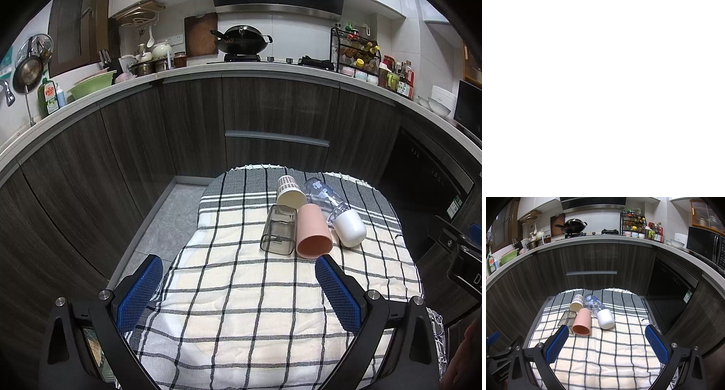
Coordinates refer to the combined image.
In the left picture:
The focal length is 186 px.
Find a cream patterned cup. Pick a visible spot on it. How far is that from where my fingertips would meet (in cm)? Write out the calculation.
Where the fingertips would meet: at (238, 252), depth ≈ 13.1 cm
Cream patterned cup: at (289, 193), depth ≈ 41.3 cm
Forward = object depth - fingertip depth = 41.3 - 13.1 = 28.2 cm
Right of the fingertips ≈ 11.7 cm
Down from the fingertips ≈ -6.0 cm
Straight-line distance = sqrt(forward^2 + right^2 + down^2) = sqrt(28.2^2 + 11.7^2 + (-6.0)^2) = 31.1 cm
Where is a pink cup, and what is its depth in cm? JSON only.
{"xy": [313, 232], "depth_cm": 32.3}
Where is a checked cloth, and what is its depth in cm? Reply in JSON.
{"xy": [241, 300], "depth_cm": 29.6}
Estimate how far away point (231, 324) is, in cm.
26.2
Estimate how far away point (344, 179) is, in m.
0.56
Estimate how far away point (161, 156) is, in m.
1.05
